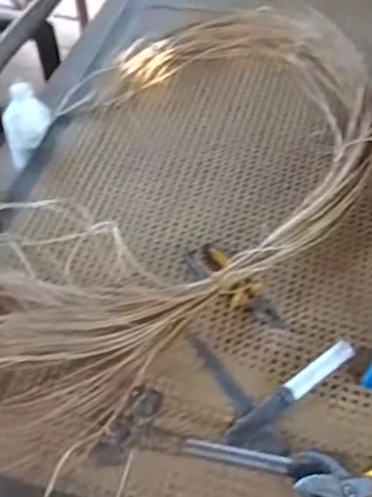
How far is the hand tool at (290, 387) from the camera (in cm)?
72.3
